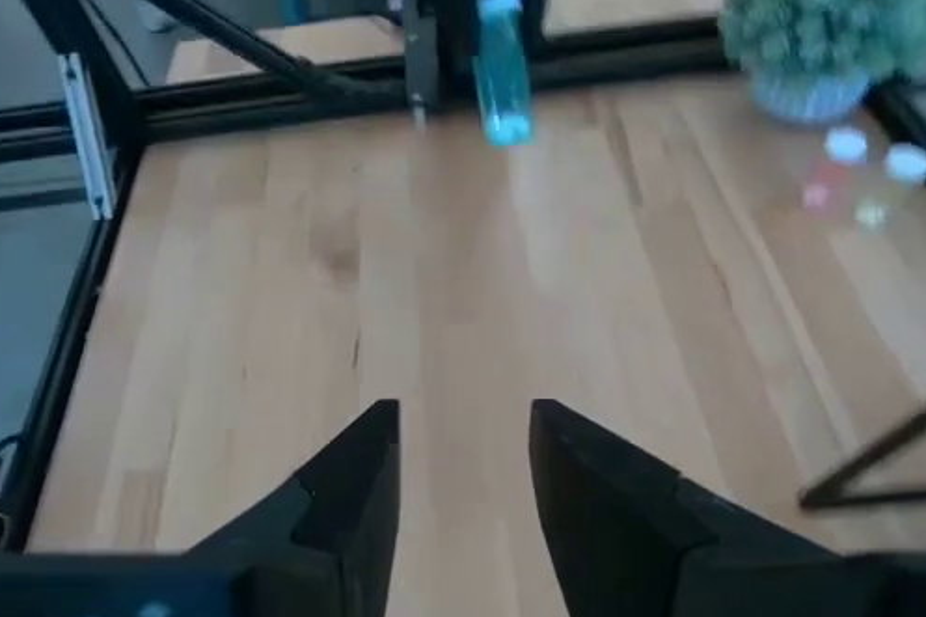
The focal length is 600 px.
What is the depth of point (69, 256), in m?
0.595
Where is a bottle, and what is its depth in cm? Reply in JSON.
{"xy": [906, 164], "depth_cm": 43.0}
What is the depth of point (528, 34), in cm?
26.0
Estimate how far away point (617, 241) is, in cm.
49.7
